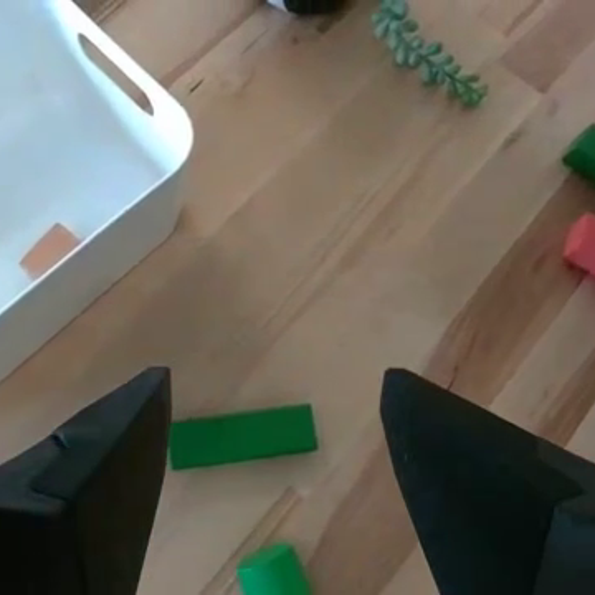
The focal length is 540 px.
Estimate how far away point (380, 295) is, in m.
0.305
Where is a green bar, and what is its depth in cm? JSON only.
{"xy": [268, 432], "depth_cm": 27.0}
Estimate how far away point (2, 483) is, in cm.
6.2
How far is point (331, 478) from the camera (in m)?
0.277
